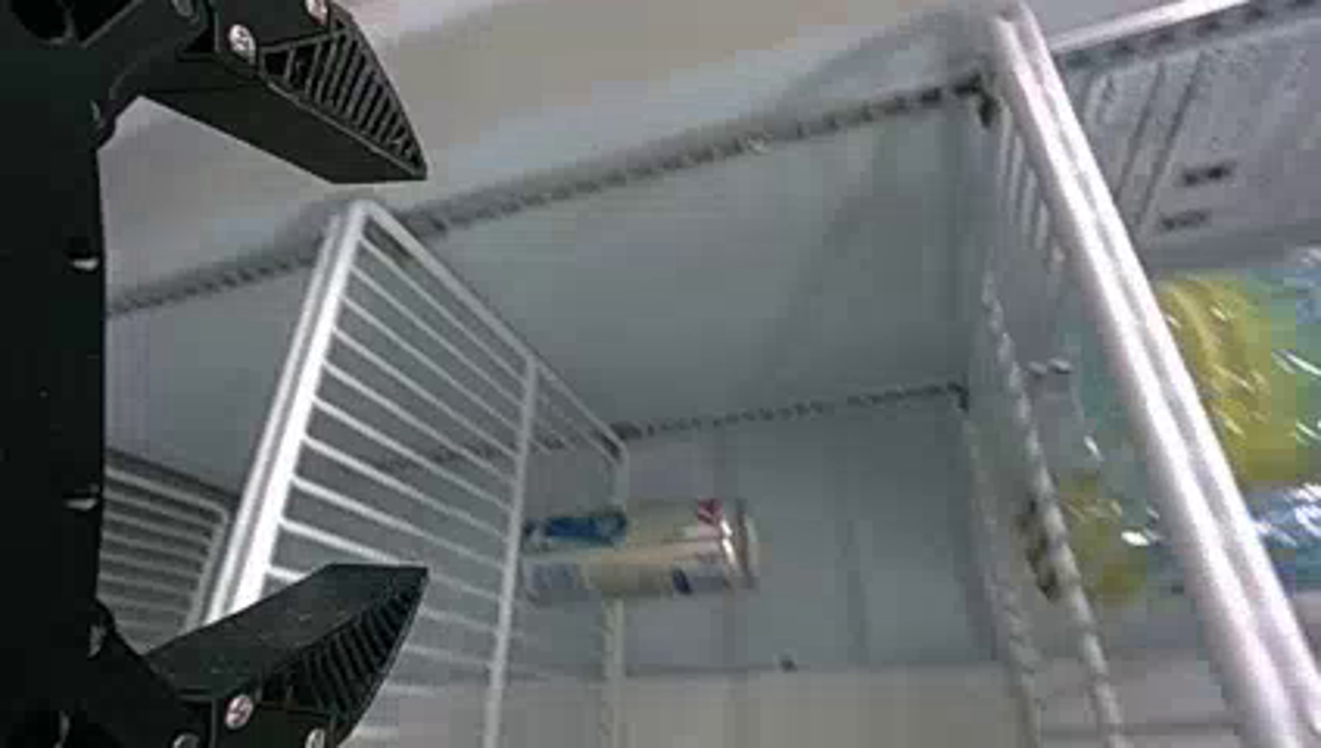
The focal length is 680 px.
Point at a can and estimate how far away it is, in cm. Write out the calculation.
Position in the image: (658, 550)
Endpoints: (523, 557), (756, 542)
Size in pixels = √((756 - 523)² + (557 - 542)²) = 233 px
Real size ≈ 13.4 cm
Distance from the camera = focal length × real size / size in pixels = 680 × 13.4 / 233 = 39.1 cm
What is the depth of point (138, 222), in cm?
34.8
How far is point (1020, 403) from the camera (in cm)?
31.8
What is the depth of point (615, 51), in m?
0.262
